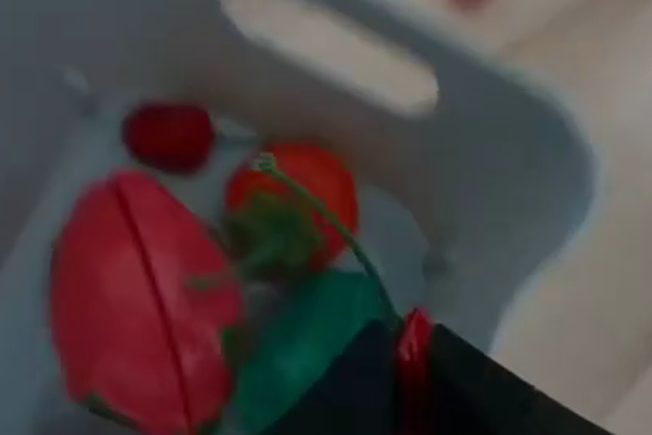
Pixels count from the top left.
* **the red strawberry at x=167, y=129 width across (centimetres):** 3
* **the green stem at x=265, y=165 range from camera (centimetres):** 16
